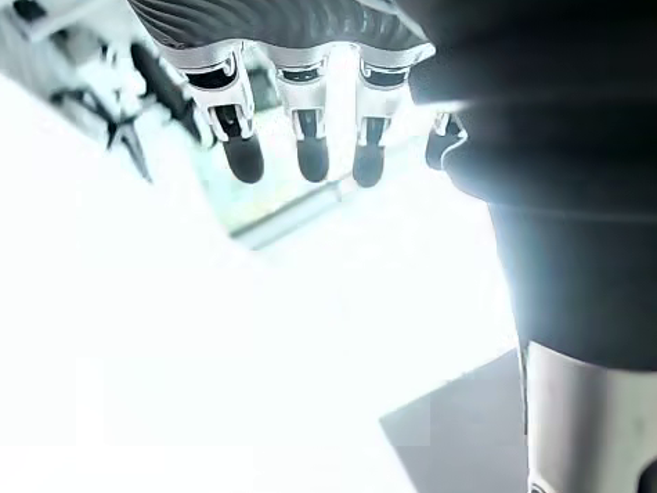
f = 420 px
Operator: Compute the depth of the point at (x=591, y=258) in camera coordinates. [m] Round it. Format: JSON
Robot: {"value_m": 0.06}
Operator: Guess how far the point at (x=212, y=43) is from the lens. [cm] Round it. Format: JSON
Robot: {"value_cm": 10}
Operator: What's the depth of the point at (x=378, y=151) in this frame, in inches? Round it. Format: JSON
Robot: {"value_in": 7}
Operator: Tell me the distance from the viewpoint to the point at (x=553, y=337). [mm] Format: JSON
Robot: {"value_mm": 67}
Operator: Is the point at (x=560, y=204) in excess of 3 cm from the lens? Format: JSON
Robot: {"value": true}
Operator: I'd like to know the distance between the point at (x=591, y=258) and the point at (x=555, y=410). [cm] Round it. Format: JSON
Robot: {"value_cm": 3}
